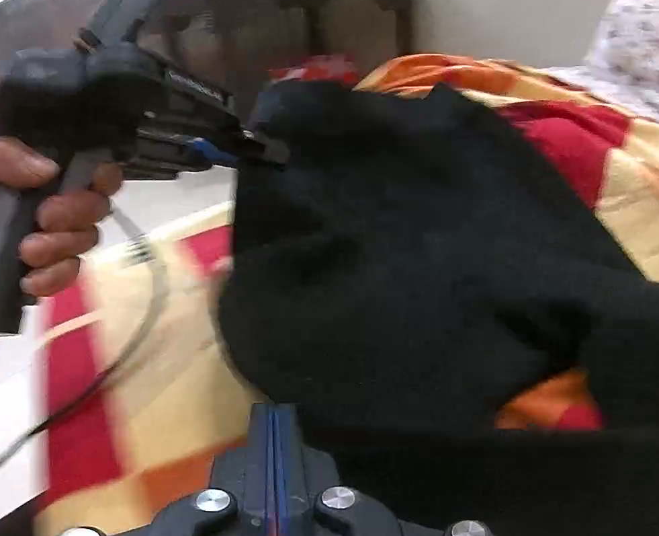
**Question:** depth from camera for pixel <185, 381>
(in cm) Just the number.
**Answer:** 22.6

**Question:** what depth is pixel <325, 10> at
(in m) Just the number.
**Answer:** 1.941

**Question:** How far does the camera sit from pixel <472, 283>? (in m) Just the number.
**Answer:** 0.229

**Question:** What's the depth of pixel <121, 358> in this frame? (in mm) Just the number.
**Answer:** 242

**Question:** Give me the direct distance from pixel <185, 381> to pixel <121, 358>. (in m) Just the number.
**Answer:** 0.055

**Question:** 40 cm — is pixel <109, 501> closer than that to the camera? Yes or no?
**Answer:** Yes

